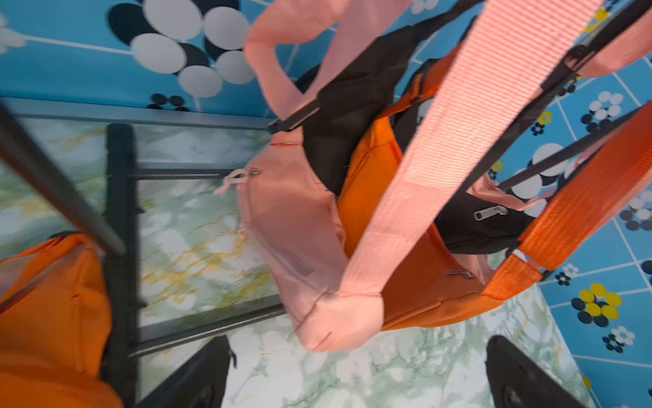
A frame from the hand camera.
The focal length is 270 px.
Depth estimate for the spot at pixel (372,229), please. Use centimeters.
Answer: It's about 15.2cm away.
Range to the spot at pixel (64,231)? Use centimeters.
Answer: Roughly 30.3cm from the viewpoint.
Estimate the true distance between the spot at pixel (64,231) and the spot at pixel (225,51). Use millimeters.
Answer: Best guess: 268mm.
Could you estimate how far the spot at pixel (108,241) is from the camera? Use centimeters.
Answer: Around 27.0cm.
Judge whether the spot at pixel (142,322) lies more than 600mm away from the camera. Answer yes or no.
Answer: No
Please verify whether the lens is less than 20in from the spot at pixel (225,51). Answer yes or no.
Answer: Yes
